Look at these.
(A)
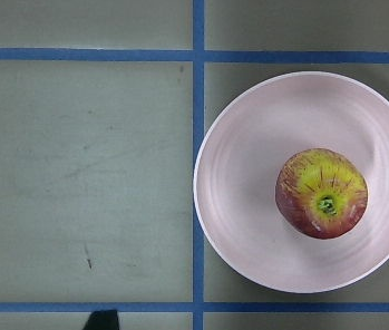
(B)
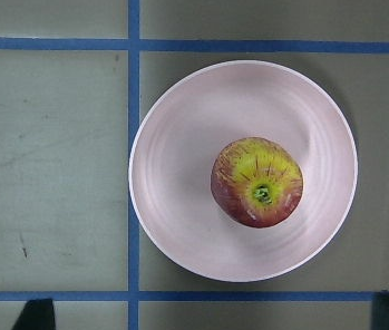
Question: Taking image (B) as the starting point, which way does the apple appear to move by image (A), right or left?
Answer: right

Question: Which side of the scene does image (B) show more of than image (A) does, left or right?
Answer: right

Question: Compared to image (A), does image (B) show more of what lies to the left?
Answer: no

